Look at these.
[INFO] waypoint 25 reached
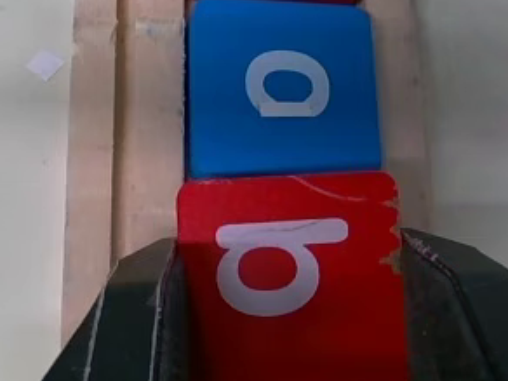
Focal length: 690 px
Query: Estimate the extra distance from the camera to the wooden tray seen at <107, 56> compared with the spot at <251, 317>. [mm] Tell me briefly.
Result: By about 31 millimeters.
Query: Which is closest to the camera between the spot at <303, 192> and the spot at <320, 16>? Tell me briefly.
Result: The nearer one is the spot at <303, 192>.
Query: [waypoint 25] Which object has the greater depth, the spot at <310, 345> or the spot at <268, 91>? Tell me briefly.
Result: I think the spot at <268, 91>.
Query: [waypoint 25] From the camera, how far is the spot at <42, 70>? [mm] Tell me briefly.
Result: Looks like 142 millimeters.
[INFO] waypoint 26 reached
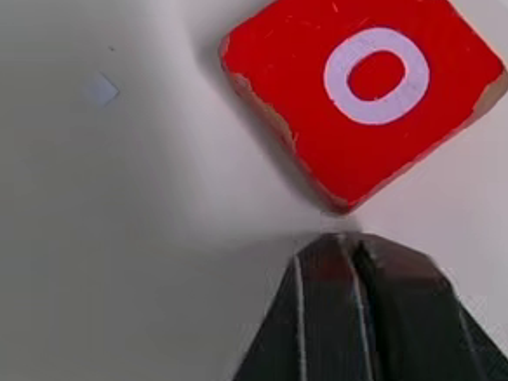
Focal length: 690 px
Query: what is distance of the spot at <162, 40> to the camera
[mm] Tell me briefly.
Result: Estimated at 122 millimeters.
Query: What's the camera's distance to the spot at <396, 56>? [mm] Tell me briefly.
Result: Approximately 106 millimeters.
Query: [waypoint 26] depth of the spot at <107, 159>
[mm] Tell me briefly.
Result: It's roughly 119 millimeters from the lens.
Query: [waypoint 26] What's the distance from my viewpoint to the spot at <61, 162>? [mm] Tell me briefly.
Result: 120 millimeters.
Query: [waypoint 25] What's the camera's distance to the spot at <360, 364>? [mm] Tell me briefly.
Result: It's 98 millimeters away.
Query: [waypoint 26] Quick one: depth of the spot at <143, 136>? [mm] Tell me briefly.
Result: I'd estimate 119 millimeters.
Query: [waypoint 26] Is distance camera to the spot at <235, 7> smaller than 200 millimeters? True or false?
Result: True
